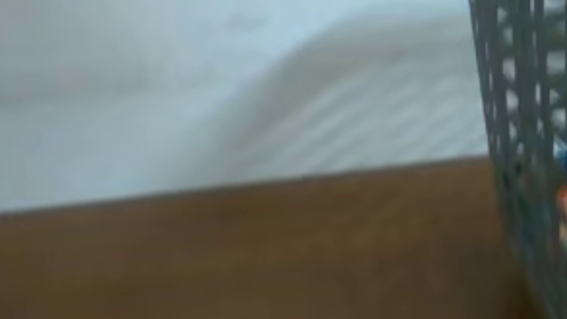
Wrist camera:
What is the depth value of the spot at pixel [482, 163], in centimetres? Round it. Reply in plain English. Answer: Approximately 65 cm.
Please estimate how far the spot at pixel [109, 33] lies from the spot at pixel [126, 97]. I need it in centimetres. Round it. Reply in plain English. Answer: Around 7 cm.
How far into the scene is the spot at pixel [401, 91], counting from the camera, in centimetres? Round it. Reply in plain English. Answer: 63 cm.
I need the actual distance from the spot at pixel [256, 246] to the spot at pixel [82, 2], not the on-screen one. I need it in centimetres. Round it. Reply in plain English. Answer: Roughly 29 cm in a straight line.
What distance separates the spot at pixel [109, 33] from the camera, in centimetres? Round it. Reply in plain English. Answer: I'd estimate 61 cm.
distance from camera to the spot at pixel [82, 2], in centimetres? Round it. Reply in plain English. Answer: I'd say 60 cm.
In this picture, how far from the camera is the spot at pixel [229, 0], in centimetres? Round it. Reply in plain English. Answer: The camera is 60 cm from the spot at pixel [229, 0].
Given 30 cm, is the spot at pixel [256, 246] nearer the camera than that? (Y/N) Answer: N
